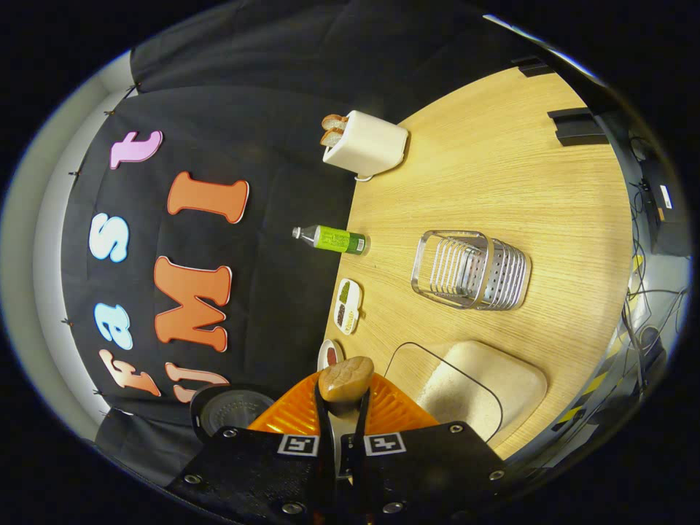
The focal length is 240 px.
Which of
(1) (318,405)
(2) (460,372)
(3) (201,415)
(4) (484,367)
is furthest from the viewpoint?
(3) (201,415)

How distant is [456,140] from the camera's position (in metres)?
0.331

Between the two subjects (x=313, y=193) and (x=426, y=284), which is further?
(x=313, y=193)

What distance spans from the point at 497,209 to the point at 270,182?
71.4 cm

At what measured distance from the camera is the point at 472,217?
29.9 centimetres

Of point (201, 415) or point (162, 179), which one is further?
point (162, 179)

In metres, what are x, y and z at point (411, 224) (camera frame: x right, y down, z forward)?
(0.126, -0.089, 0.457)

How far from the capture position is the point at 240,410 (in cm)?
36.2

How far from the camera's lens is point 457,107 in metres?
0.313

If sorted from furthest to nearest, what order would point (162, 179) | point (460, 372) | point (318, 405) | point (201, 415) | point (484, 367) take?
point (162, 179) > point (201, 415) > point (460, 372) > point (484, 367) > point (318, 405)

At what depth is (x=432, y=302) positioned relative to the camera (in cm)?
35.9

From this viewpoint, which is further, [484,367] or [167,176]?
[167,176]

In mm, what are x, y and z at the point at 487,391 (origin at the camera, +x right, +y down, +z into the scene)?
(161, 166, 192)

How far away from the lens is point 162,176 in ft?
1.900

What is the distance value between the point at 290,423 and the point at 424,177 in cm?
47.6

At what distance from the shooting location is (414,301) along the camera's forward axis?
1.331ft

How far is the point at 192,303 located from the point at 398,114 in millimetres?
1139

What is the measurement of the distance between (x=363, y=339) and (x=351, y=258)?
0.984 feet

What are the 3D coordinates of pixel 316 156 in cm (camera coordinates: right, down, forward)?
(-12.1, -44.7, 77.4)

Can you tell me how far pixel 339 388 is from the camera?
100 millimetres

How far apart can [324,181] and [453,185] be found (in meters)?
0.563

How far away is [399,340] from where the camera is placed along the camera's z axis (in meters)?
0.424

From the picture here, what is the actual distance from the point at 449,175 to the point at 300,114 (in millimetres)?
697
